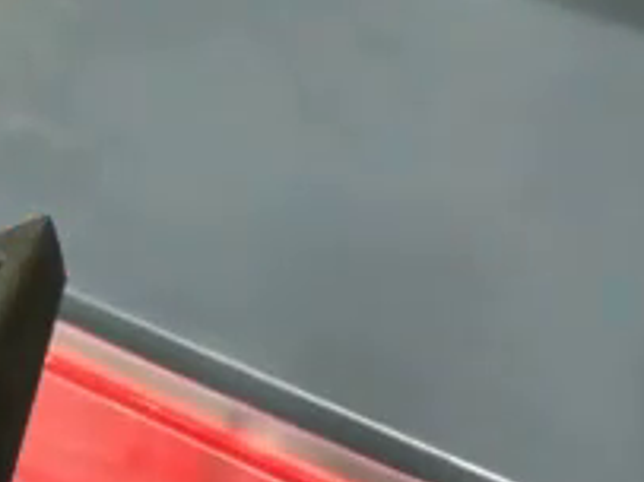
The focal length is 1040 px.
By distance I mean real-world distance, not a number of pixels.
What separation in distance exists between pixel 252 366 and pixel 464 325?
42mm

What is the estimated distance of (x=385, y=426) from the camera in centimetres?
18.8

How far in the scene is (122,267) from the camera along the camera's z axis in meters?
0.215

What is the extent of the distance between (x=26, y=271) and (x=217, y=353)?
8.9 cm

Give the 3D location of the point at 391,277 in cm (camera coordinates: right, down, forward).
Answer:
(1.4, 0.8, 21.1)

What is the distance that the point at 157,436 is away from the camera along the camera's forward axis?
0.650 feet

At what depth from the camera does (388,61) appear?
25.8cm

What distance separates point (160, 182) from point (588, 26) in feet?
0.385

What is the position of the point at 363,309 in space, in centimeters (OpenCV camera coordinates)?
(0.8, 1.4, 20.6)

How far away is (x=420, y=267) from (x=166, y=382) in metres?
0.056

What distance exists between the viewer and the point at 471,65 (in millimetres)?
257

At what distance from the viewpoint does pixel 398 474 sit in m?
0.183

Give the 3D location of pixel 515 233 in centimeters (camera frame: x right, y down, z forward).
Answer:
(4.1, -0.2, 21.8)

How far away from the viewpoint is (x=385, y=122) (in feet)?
0.800

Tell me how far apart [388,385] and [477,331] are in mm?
22

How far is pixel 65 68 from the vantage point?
0.260 meters

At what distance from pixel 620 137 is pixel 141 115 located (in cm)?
11.1

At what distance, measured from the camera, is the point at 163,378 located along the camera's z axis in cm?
19.8
